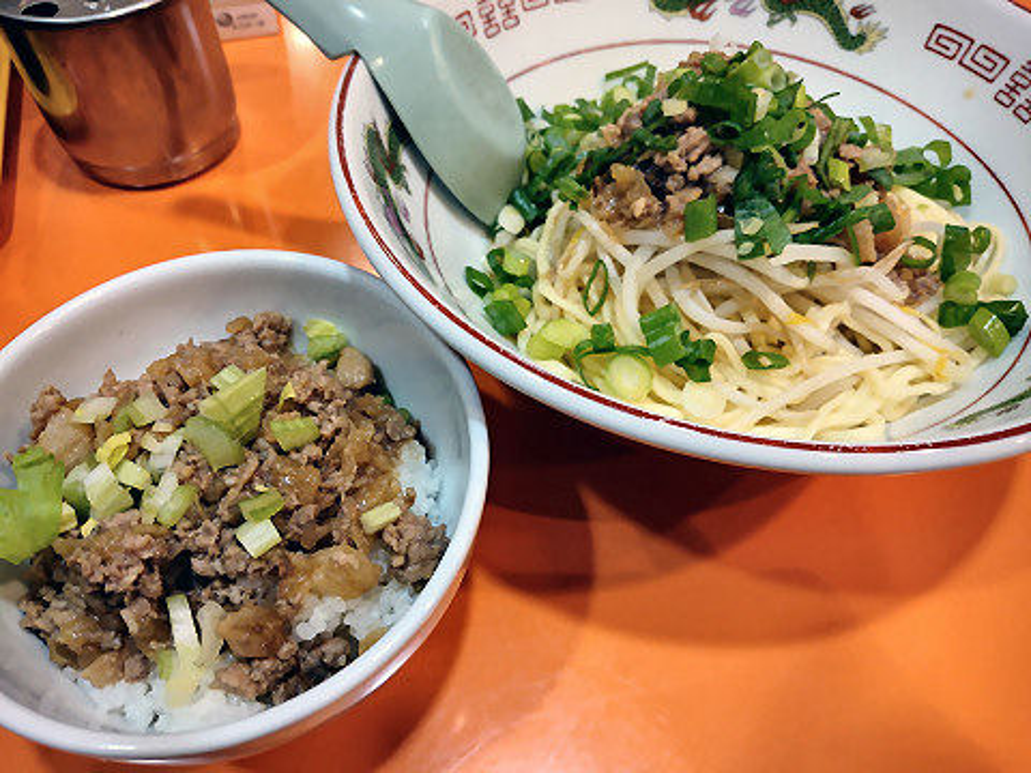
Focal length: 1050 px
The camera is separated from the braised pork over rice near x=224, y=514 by 238mm.
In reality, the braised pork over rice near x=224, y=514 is 100mm wide.
